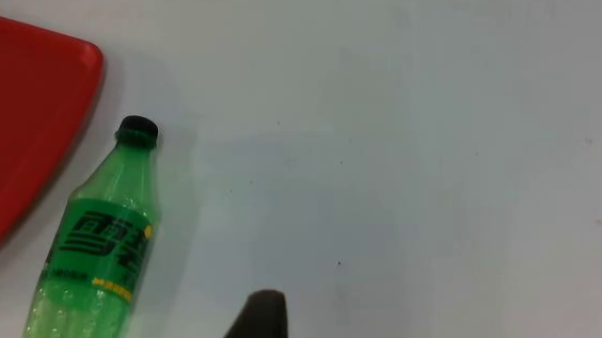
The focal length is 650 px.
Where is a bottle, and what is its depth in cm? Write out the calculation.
Location: (93, 266)
Edges: (51, 248), (136, 280)
Apparent size = sqrt((136 - 51)^2 + (280 - 248)^2) = 91 px
Physical size: about 5.9 cm
Depth = focal length * physical size / apparent size = 650 * 5.9 / 91 = 42.1 cm
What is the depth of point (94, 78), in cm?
56.0
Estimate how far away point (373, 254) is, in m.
0.489
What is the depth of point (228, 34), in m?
0.611
